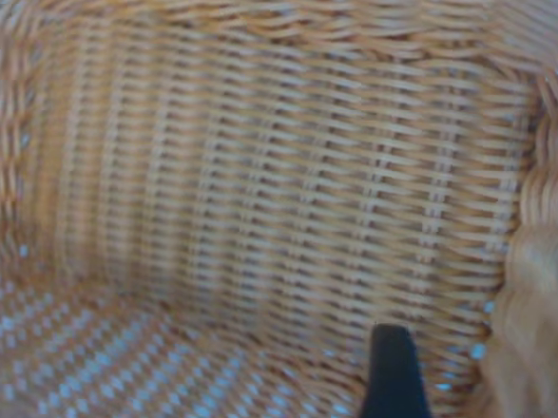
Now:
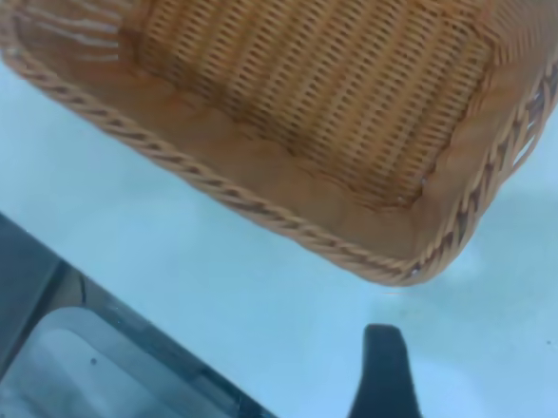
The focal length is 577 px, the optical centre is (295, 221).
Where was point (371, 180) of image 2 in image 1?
hidden
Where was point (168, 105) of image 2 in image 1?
[55, 329]
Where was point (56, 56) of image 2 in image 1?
out of view
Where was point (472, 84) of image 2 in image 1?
[516, 156]
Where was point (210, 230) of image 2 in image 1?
out of view
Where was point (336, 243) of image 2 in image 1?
out of view
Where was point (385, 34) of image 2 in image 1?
[341, 118]
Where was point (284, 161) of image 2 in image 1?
[248, 363]
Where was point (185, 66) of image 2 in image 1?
[80, 250]
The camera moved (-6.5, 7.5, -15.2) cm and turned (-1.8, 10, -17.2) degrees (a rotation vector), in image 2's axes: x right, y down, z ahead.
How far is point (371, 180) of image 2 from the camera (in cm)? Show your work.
In image 1: hidden, so can't triangulate
Depth by eye ≈ 37.4 cm
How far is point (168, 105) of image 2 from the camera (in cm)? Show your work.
In image 1: (55, 329)
Lens distortion: small
With the camera's turn undone = (55, 329) rotated by (1.8, -10, 17.2) degrees = (-93, 222)
Disparity in x = -93 − 168 = -261 px
Pixels from centre = -93 − 295 = -388 px
Depth = (focal length × move right − pixels from centre × move ahead) / disparity = (577 × (-6.5) − (-388) × (-15.2)) / (-261) = (-3750.5 − 5897.6) / (-261) = -9648.1 / (-261) = 37.0 cm
